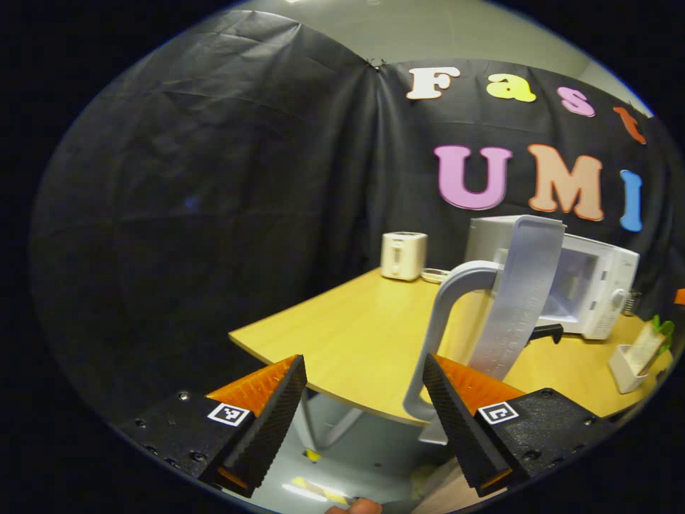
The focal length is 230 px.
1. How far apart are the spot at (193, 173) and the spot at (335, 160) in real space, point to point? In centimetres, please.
54.0
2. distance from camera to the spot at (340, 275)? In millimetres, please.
975
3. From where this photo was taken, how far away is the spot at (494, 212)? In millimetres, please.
714
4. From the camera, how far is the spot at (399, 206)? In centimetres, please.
95.3
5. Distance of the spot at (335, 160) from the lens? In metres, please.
0.809
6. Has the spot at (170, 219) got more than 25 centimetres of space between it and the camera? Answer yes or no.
Yes
